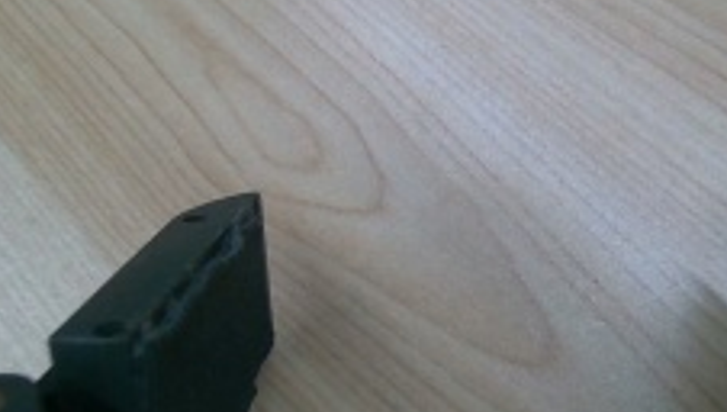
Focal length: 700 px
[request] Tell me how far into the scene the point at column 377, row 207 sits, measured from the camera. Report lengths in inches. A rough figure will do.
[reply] 5 inches.
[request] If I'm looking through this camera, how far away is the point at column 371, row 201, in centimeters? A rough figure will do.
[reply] 12 centimeters.
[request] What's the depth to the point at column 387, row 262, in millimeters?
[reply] 113 millimeters.
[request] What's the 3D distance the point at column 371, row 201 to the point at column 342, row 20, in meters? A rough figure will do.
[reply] 0.04 meters.
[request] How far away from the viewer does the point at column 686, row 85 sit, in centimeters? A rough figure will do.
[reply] 12 centimeters.
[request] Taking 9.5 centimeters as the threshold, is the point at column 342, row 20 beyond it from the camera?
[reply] Yes.
